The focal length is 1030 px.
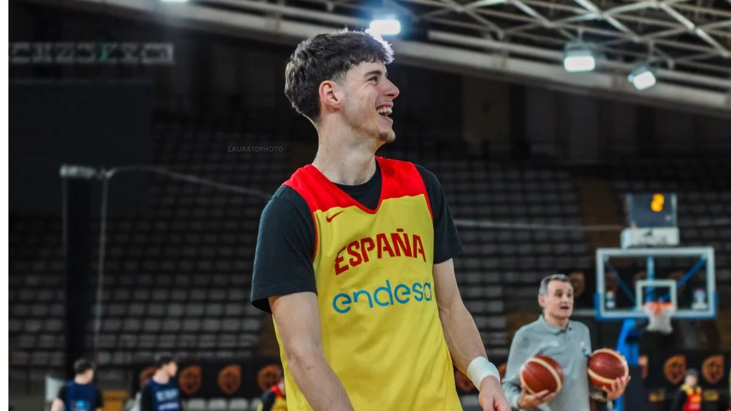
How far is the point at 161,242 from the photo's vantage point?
21047 millimetres

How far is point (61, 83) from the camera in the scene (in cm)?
1330

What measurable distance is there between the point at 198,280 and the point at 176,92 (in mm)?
6110

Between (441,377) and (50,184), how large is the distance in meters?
11.8

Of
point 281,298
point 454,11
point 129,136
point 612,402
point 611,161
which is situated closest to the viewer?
point 281,298

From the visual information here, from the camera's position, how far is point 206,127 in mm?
23781

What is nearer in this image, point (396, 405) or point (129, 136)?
point (396, 405)

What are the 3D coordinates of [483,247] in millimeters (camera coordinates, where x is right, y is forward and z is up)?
(2438, 21250, -869)

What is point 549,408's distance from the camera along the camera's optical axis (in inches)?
237

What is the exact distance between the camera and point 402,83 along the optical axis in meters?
24.0

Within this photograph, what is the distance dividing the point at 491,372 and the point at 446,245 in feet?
1.16

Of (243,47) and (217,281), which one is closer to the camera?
(217,281)

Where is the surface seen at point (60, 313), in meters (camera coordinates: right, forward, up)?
(-5.88, 19.81, -2.08)

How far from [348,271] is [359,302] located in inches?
3.1

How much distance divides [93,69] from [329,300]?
76.4ft

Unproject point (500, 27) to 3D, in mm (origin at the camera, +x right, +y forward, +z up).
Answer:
(2405, 18312, 3181)

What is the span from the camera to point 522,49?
58.0 feet

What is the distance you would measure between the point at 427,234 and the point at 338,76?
18.0 inches

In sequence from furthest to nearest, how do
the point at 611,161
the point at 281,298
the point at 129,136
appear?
1. the point at 611,161
2. the point at 129,136
3. the point at 281,298

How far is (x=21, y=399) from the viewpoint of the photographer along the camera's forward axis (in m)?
17.1

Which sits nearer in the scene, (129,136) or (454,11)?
(129,136)

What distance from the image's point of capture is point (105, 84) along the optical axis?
42.8 ft

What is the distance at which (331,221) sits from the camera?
2465mm
